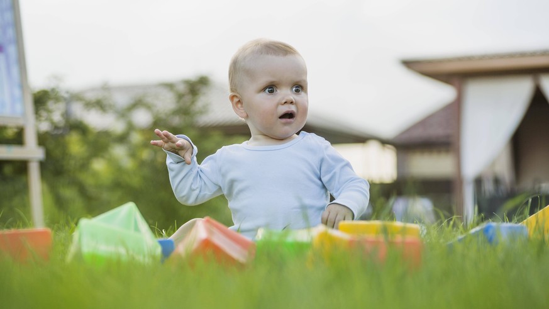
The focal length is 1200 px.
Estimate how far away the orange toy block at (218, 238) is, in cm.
159.6
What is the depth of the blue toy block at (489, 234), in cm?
170.3
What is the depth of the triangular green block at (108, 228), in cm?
162.0
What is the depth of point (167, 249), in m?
1.686
